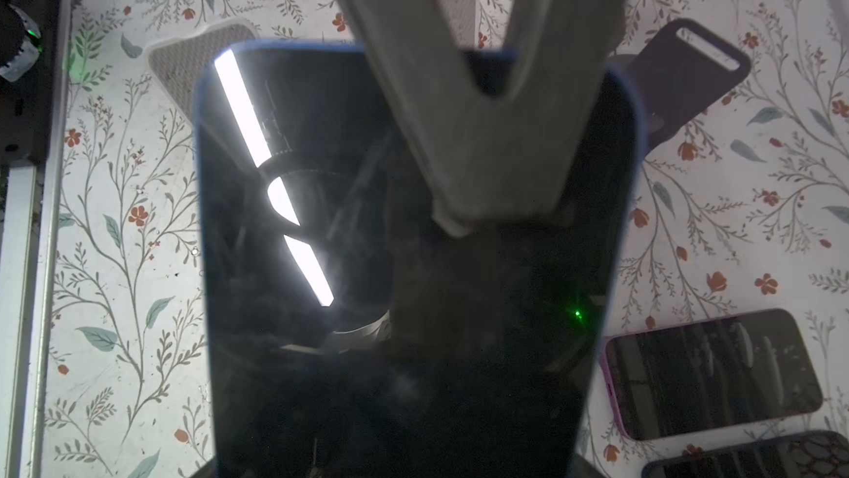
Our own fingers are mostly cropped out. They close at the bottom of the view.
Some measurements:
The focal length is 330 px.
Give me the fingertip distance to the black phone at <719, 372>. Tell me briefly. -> Estimated at 276 mm.
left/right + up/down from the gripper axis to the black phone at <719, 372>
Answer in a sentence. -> The gripper should go 236 mm to the right and 74 mm down.
